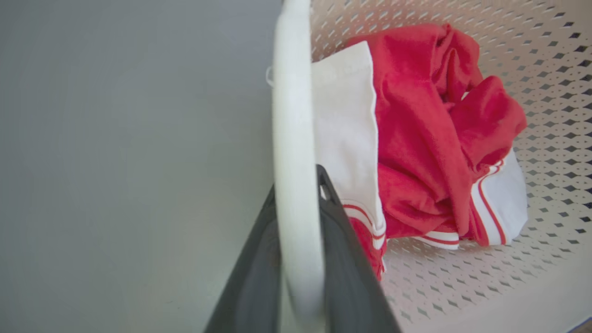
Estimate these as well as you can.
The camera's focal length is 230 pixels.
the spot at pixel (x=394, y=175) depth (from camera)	5.5 inches
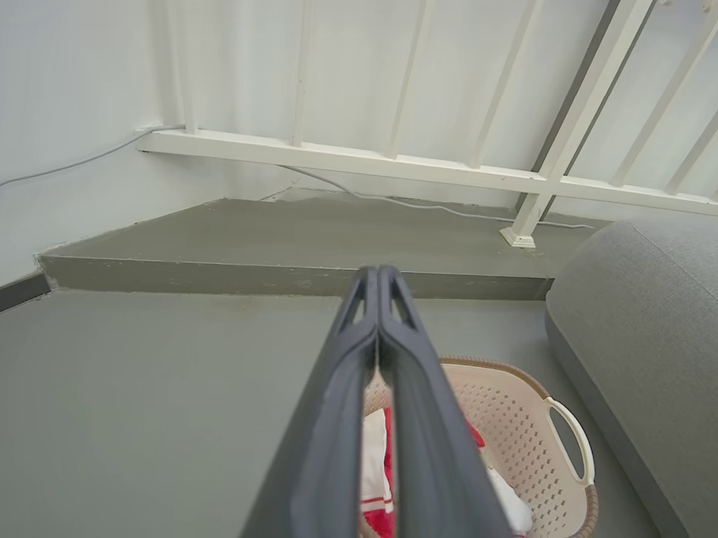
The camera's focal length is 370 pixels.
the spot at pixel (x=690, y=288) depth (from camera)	18.5 inches
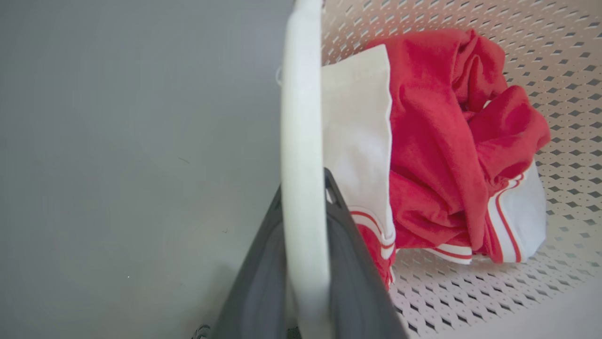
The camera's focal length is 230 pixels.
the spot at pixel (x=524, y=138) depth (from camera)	5.6 inches
